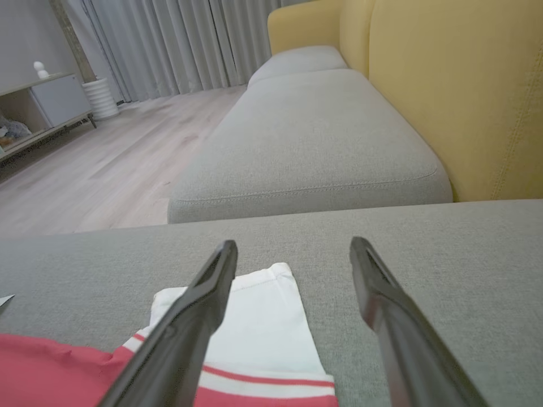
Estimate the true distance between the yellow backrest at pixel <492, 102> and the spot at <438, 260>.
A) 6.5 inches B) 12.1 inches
B
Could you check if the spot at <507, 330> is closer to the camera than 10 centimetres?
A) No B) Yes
A
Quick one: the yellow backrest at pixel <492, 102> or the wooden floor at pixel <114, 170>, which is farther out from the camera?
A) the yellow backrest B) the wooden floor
B
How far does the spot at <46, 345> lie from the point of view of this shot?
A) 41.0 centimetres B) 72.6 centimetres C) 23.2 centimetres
C
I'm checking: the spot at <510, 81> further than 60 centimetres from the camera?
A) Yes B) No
B
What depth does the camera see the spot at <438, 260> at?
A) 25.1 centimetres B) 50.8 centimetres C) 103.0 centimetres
A
